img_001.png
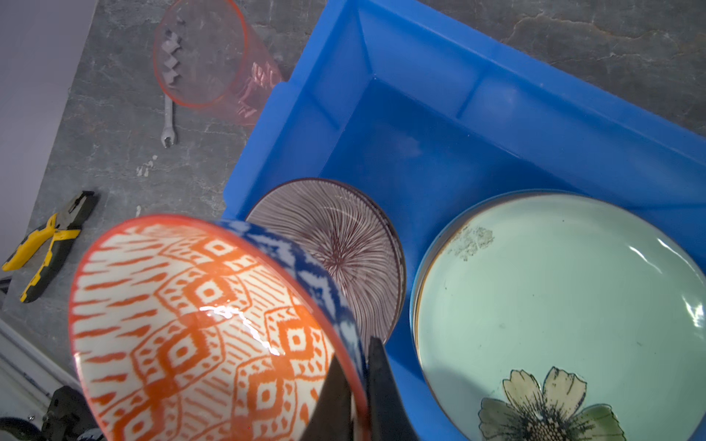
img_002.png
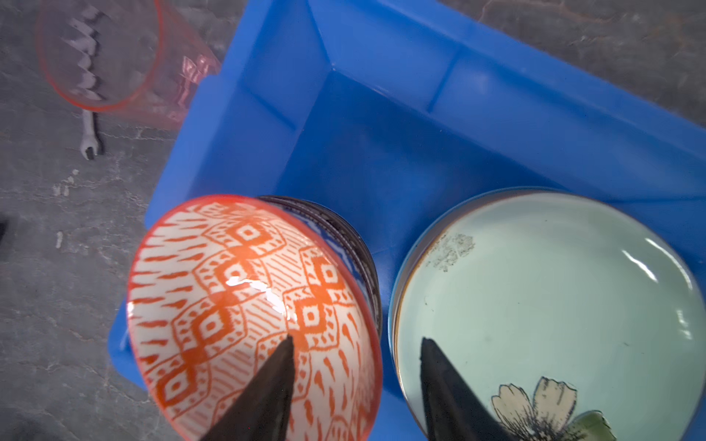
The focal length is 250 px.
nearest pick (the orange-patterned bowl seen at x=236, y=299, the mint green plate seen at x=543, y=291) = the orange-patterned bowl
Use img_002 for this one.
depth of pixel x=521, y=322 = 7.2 inches
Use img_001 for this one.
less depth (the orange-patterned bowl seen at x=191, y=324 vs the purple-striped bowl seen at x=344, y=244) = the orange-patterned bowl
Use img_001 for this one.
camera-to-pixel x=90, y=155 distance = 12.9 inches
